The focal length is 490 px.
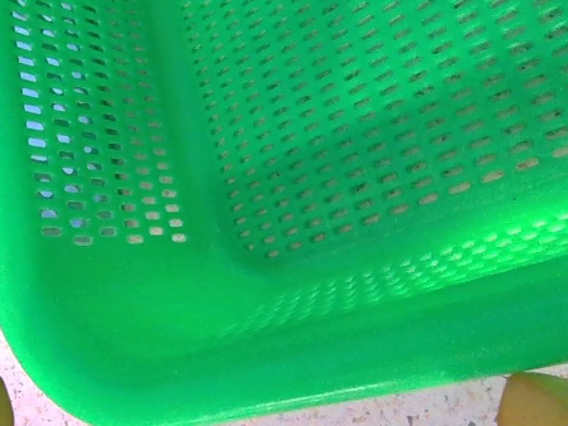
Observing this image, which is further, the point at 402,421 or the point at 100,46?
the point at 100,46

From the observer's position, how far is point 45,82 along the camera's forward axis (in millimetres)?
194

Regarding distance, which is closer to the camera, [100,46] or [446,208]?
[446,208]

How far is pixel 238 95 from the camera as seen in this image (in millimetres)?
234

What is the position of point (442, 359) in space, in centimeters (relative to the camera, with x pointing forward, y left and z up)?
(9.9, -3.1, -2.9)

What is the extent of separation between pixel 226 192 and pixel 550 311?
0.161 metres

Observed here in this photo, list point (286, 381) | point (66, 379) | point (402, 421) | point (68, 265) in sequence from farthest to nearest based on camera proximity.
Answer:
point (402, 421), point (68, 265), point (66, 379), point (286, 381)

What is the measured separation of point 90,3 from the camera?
0.736 feet

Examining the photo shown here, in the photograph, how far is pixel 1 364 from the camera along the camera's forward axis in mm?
303

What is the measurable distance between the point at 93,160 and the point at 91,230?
0.103 ft

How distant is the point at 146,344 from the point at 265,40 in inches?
5.74

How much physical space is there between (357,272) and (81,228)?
109 mm

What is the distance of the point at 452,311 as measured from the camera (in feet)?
0.329

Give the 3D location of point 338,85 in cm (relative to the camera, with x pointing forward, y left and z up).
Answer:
(21.1, -2.3, 5.4)

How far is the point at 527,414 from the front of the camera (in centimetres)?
8.9

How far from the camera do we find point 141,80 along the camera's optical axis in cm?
23.3

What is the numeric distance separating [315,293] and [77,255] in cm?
9.1

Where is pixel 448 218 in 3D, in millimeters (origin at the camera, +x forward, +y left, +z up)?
(189, -61, -2)

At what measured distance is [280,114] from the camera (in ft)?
0.739

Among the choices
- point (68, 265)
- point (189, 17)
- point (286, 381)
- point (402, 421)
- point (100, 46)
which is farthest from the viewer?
point (189, 17)

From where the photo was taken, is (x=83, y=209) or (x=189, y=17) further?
(x=189, y=17)

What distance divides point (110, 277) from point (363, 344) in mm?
112

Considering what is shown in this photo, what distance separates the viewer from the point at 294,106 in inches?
8.67
